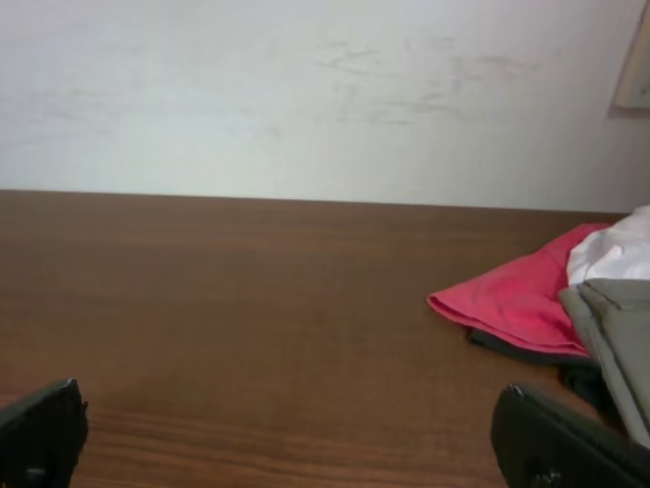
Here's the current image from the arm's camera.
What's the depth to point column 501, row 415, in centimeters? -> About 9.6 centimeters.
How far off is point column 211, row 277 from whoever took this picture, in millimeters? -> About 453 millimeters.
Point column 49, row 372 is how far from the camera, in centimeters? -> About 32.7 centimeters.
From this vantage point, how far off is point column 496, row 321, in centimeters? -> About 40.1 centimeters.
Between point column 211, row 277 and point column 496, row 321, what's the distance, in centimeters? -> About 27.6 centimeters.
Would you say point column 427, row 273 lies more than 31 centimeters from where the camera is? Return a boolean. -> True
